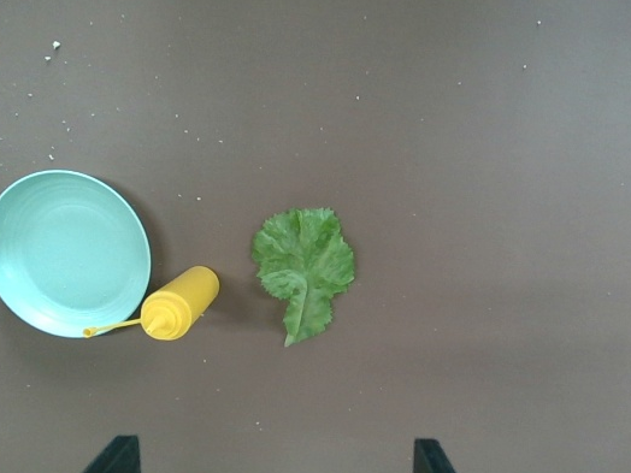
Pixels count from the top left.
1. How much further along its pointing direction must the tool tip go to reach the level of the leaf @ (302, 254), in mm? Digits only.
390
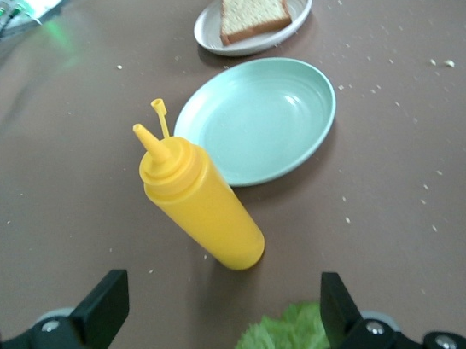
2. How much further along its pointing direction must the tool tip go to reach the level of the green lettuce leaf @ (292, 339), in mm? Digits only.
76
